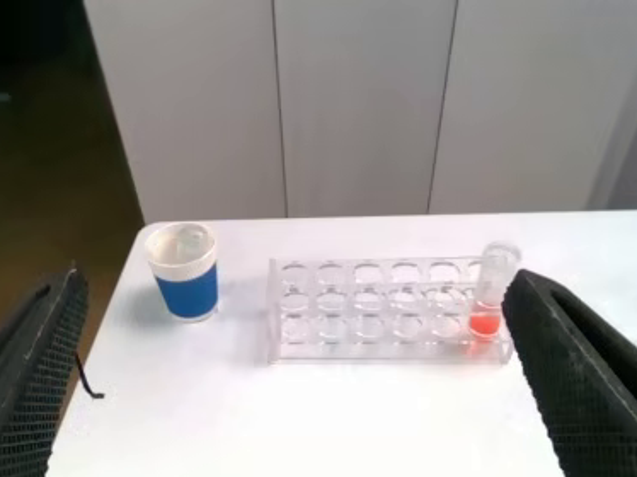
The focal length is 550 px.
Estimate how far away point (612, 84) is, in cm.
103.2
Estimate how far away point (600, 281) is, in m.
0.601
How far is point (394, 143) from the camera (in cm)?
139.0
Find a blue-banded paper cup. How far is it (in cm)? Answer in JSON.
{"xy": [179, 246], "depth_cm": 59.8}
